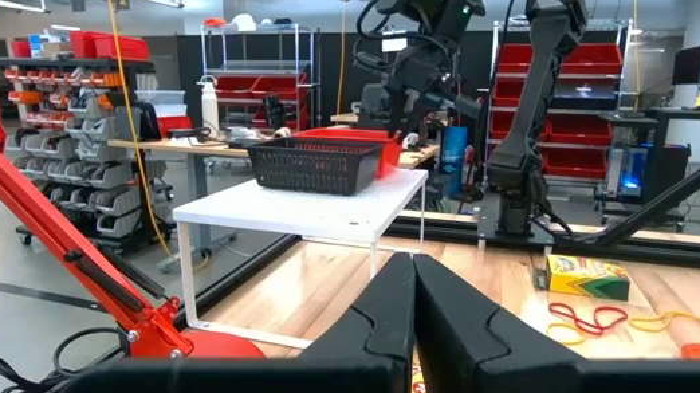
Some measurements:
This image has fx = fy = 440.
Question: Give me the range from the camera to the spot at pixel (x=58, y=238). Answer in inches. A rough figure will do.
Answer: I'd estimate 13in.

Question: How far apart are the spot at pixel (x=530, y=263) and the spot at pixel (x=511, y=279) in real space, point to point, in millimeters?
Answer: Roughly 75mm.

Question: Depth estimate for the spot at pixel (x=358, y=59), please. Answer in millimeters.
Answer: Looks like 584mm.

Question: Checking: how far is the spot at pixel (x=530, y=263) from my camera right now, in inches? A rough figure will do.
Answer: Maybe 26in.

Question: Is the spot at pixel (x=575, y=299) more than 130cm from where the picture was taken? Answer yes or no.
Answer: no

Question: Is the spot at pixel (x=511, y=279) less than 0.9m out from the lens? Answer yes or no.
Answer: yes

